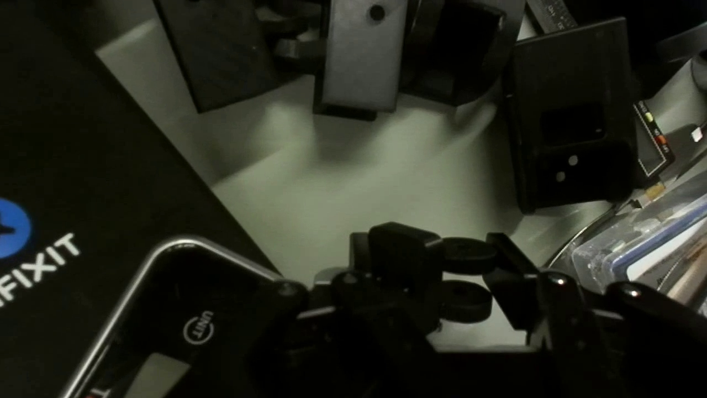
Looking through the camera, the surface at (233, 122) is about 18.6 centimeters away.
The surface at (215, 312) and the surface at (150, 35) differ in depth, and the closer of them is the surface at (215, 312).
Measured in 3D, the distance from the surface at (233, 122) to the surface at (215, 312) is 8.5 centimeters.
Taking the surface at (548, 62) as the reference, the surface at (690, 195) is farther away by 4.6 centimeters.
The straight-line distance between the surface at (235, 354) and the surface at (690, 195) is 24.4 centimeters.
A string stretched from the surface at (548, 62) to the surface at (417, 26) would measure 5.8 centimeters.
